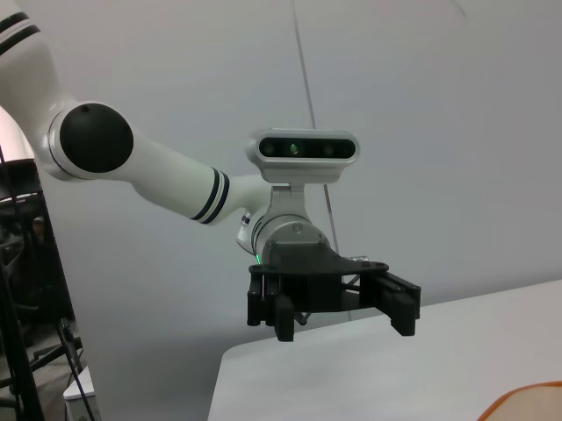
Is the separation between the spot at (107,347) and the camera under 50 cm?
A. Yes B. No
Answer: B.
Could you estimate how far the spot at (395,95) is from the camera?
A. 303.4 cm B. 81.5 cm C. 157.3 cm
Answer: B.
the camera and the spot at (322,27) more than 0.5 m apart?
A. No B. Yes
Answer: B.
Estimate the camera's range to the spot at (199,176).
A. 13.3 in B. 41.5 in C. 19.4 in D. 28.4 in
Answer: C.
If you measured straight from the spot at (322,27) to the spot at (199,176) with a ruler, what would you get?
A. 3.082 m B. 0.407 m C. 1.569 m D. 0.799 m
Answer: B.
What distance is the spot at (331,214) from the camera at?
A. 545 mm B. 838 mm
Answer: B.
